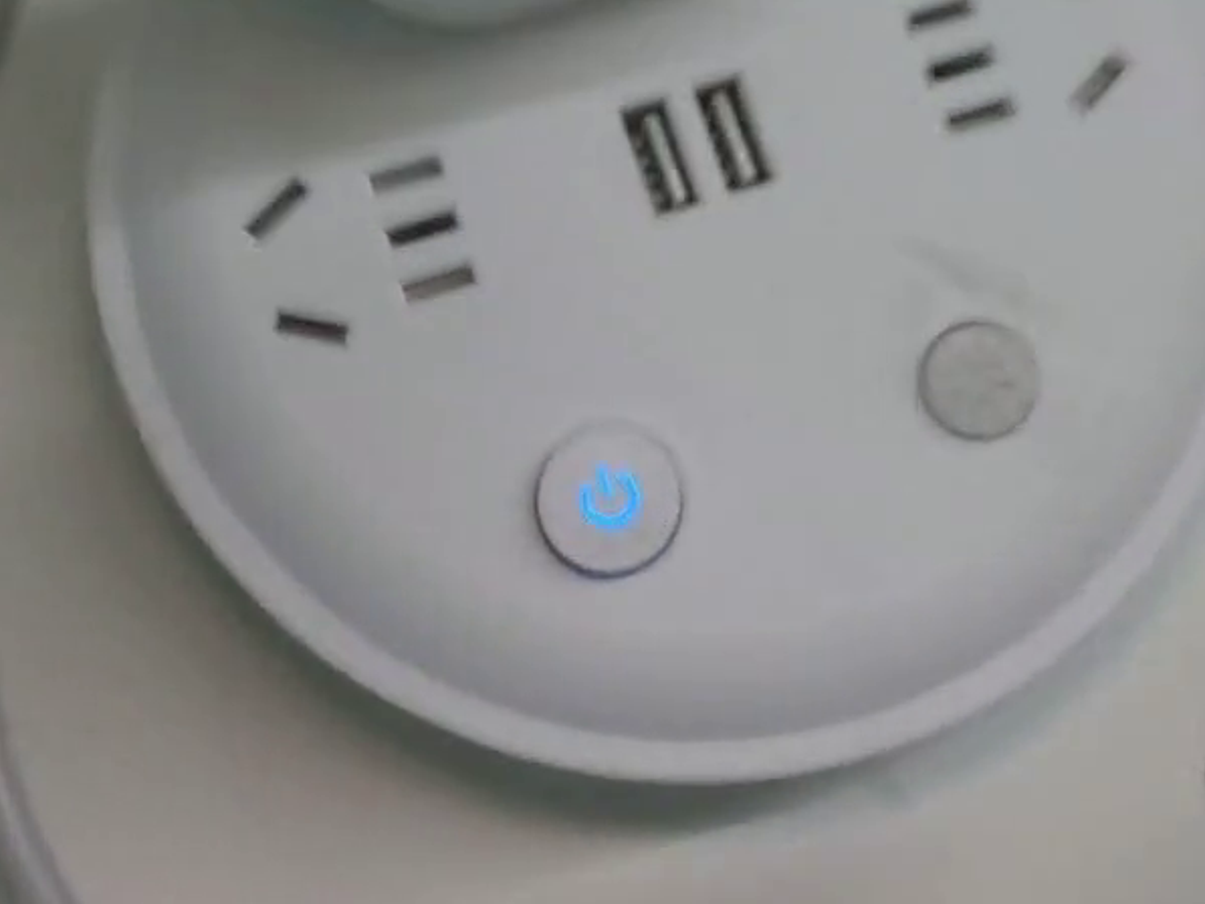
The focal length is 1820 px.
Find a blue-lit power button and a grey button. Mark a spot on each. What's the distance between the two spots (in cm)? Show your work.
Blue-lit power button: at (610, 499), depth ≈ 19.9 cm
Grey button: at (975, 376), depth ≈ 20.6 cm
Difference in the image plane ≈ 4.3 cm
Depth difference = 20.6 − 19.9 = 0.7 cm
Distance = √(difference in the image plane² + depth difference²) = √(4.3² + 0.7²) = 4.4 cm
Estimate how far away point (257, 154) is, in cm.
20.6
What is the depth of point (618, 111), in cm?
20.9
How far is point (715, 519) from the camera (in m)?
0.20
